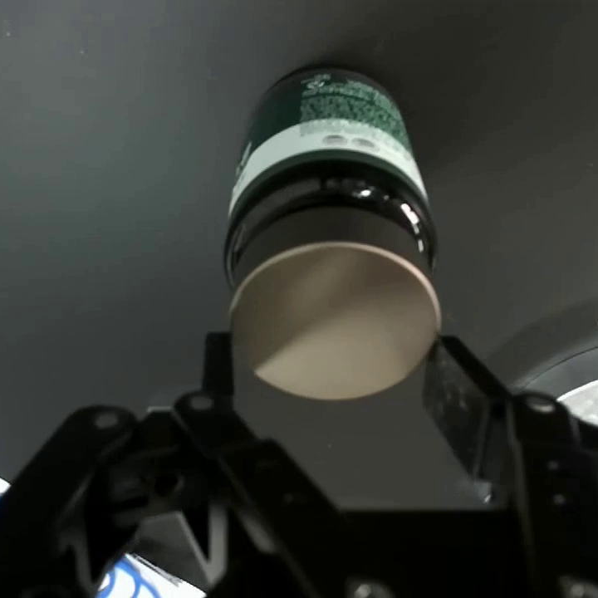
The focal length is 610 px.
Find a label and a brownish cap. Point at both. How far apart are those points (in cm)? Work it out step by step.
Label: pixel (350, 107), depth ≈ 19.6 cm
Brownish cap: pixel (338, 324), depth ≈ 15.8 cm
Difference in the image plane ≈ 6.9 cm
Depth difference = 19.6 - 15.8 = 3.8 cm
Straight-line distance = √(difference in the image plane² + depth difference²) = √(6.9² + 3.8²) = 7.9 cm
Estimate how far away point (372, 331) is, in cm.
15.9
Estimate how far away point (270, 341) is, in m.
0.16
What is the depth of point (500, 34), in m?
0.21
